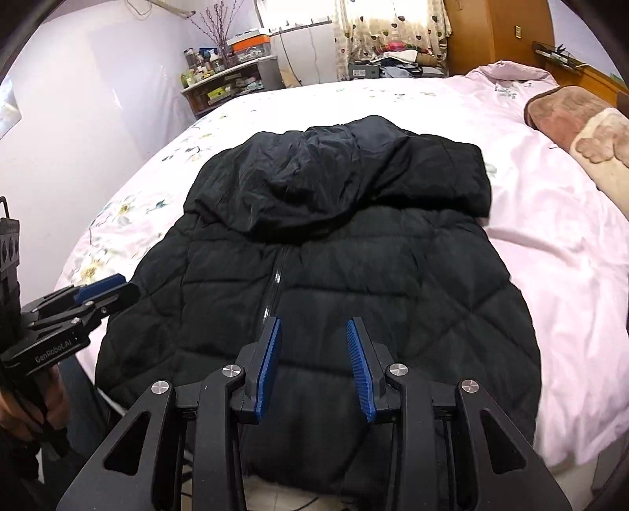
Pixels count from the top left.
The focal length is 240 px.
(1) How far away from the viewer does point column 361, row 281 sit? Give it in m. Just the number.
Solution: 0.214
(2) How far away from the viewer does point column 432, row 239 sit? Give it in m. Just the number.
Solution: 0.227
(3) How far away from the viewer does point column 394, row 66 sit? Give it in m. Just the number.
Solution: 1.174
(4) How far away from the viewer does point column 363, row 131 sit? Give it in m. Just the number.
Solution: 0.330
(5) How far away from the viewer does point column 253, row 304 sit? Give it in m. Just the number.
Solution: 0.218
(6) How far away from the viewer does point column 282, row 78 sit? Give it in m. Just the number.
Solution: 1.554
